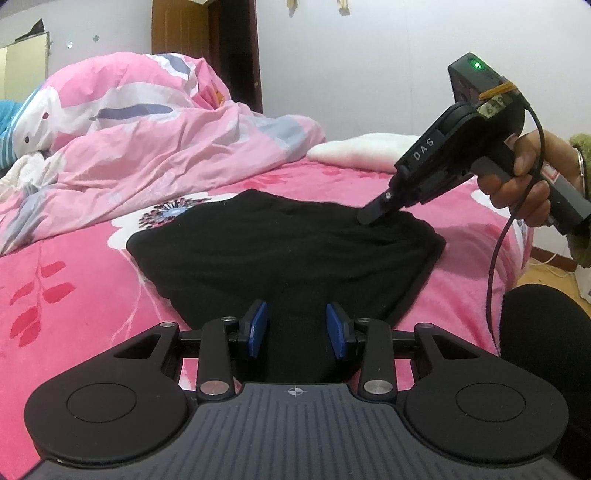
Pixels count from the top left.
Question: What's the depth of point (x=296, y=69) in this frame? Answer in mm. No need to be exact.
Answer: Around 1682 mm.

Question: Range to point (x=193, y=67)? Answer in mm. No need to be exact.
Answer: Approximately 792 mm.

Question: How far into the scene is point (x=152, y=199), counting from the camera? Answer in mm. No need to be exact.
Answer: About 476 mm from the camera.

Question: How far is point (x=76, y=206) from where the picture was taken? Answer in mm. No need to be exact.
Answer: Depth: 414 mm.

